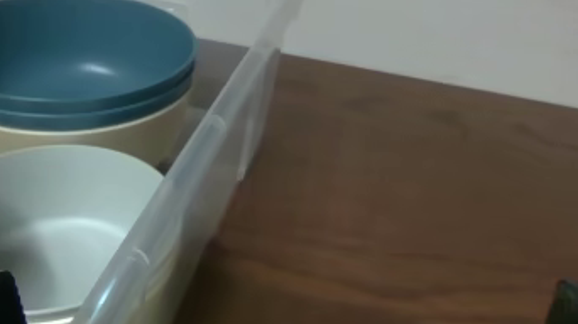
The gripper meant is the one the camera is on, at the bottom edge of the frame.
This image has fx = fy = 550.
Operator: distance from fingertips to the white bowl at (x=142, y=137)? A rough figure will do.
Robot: 25 cm, roughly.
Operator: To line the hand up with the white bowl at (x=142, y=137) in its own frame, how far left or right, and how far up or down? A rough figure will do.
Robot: Move the gripper 8 cm to the left and 7 cm down.
